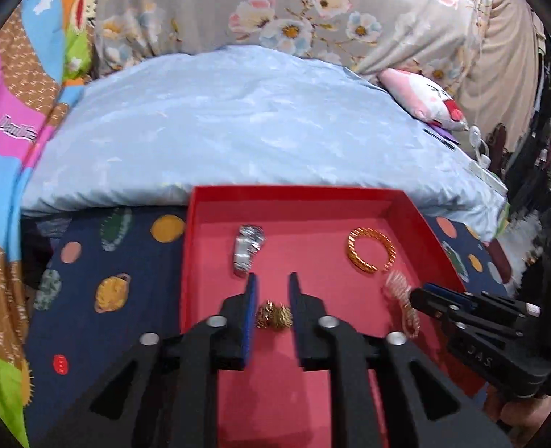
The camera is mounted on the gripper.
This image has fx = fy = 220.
Q1. Tell me if the spot at (247,248) is nearer to the camera than 40 centimetres. Reply YES or NO.
A1. YES

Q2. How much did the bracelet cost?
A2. Can't tell from the photo

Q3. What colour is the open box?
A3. Red

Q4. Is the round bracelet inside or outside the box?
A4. Inside

